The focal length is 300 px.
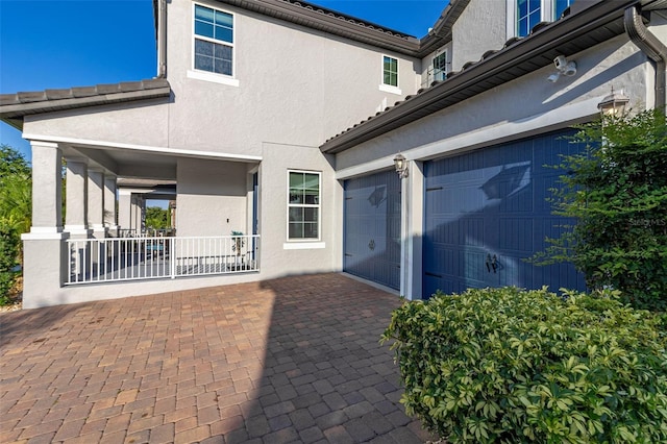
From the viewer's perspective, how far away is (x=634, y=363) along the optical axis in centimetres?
135

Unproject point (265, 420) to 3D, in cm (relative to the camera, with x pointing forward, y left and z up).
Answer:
(252, 57, -166)

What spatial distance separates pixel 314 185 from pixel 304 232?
1.39 m

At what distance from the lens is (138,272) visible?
7293mm

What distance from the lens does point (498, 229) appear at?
441 centimetres

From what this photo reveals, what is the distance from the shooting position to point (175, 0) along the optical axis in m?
6.92

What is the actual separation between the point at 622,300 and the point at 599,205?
75 centimetres

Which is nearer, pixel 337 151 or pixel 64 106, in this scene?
pixel 64 106

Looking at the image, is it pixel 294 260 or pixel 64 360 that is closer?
pixel 64 360

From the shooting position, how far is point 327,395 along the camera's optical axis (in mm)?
2877

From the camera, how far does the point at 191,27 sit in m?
7.05

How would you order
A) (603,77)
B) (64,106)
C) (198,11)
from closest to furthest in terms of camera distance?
(603,77), (64,106), (198,11)

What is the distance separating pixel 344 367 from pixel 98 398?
7.86ft

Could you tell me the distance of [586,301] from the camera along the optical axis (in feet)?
6.98

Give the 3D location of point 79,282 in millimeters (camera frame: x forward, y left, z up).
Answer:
(6113, 5143, -1236)

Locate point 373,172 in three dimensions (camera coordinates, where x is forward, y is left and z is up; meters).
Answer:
(7.32, -0.97, 1.20)

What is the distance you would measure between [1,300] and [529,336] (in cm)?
828

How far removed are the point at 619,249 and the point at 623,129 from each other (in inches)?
36.2

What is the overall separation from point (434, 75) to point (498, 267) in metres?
7.64

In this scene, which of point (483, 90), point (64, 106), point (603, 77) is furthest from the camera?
point (64, 106)

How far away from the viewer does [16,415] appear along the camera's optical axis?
8.57ft

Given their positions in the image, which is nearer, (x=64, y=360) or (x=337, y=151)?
(x=64, y=360)

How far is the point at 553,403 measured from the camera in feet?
3.98
